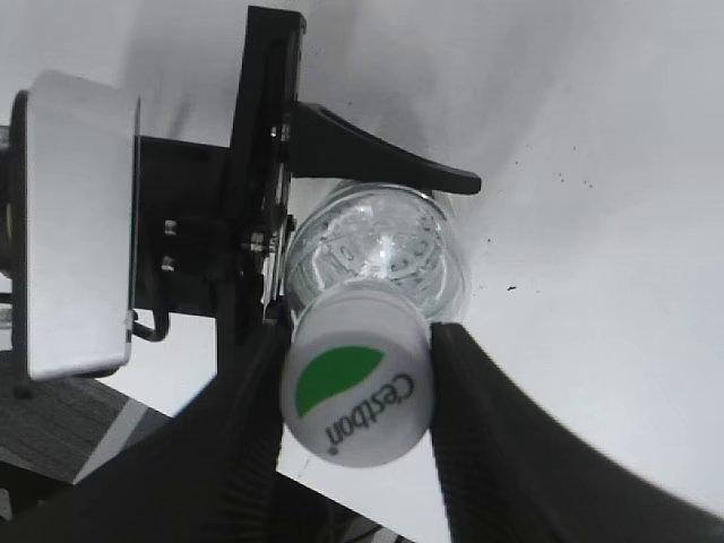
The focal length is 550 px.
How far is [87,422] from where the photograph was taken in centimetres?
133.4

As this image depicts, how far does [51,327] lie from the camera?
0.127m

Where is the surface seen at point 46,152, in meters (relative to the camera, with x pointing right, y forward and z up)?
(-0.067, 0.117, 0.021)

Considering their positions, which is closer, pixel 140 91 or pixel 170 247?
pixel 170 247

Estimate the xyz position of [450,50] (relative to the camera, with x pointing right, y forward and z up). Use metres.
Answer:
(0.039, 0.252, 0.091)

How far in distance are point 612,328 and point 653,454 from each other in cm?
7.3

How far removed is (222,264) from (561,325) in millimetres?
177

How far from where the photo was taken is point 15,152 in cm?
11.8

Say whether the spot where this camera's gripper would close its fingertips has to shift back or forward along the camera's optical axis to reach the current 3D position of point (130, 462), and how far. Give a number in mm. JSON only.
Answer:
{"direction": "back", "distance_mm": 49}

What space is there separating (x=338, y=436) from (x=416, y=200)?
85 mm

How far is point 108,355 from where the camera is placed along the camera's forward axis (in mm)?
134

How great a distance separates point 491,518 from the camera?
0.076m

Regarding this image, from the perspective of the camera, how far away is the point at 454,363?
0.098 meters

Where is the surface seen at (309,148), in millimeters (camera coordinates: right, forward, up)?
(-19, 188, 35)

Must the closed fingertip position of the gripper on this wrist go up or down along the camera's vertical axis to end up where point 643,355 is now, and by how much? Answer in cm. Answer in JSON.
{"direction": "down", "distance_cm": 2.6}

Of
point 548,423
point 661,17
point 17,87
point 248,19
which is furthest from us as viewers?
point 17,87

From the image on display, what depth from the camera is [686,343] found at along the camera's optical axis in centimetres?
26.9

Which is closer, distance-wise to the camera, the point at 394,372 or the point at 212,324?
the point at 394,372

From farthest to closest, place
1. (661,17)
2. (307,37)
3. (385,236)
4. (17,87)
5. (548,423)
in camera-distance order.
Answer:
(17,87), (307,37), (661,17), (385,236), (548,423)

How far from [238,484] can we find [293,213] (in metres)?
0.212

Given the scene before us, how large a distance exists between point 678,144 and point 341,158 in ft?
0.513

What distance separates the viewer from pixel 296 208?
0.285m

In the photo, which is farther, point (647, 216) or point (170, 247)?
point (647, 216)

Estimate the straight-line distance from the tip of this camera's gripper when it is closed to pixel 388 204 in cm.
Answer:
6.3

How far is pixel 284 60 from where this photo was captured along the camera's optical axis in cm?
19.5

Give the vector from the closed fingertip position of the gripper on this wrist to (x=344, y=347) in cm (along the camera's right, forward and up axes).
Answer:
(-0.3, -1.8, 0.7)

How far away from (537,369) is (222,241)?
18.4 centimetres
